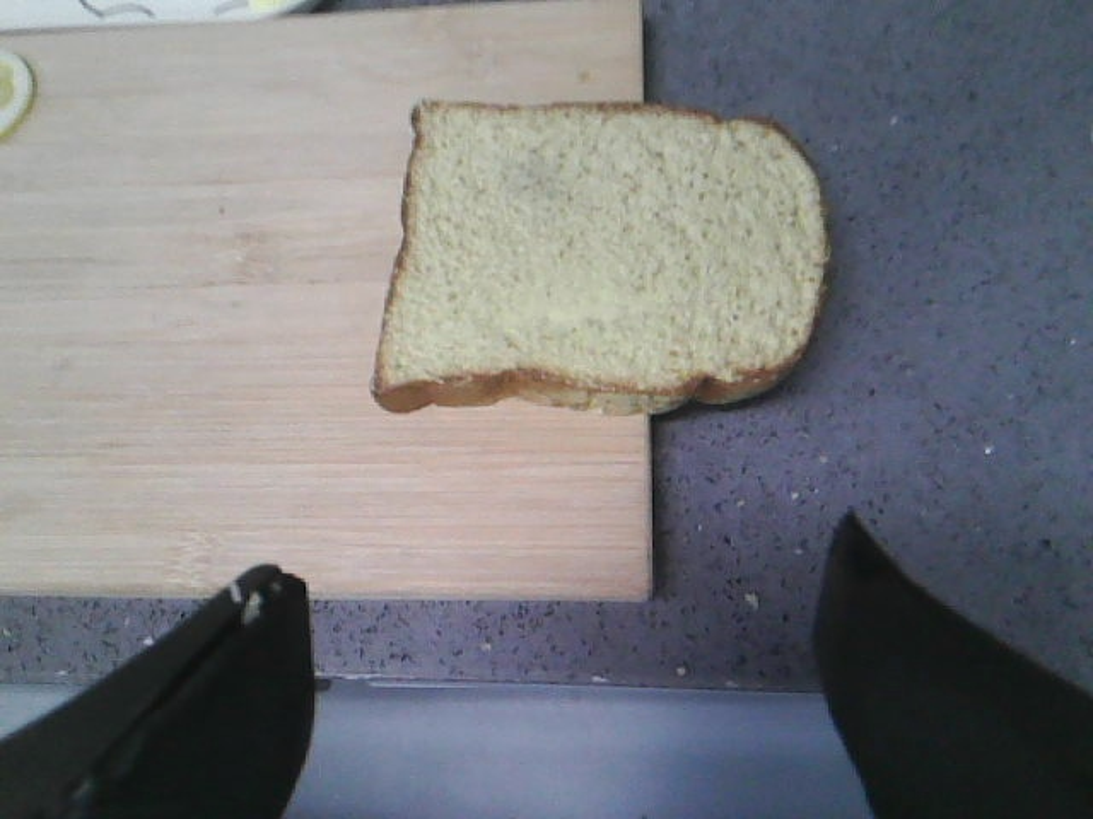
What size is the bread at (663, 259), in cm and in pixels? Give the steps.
Real span: about 13.7 cm
Edges: (399, 255), (824, 262)
Span in pixels = sqrt((824 - 399)^2 + (262 - 255)^2) = 425 px
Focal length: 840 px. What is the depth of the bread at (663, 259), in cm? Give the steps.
Depth = focal length * real span / span in pixels = 840 * 13.7 / 425 = 27.1 cm
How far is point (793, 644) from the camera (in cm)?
25.3
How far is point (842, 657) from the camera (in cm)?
10.6
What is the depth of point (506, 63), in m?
0.330
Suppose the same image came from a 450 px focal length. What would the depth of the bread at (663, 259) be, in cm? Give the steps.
Depth = focal length * real span / span in pixels = 450 * 13.7 / 425 = 14.5 cm
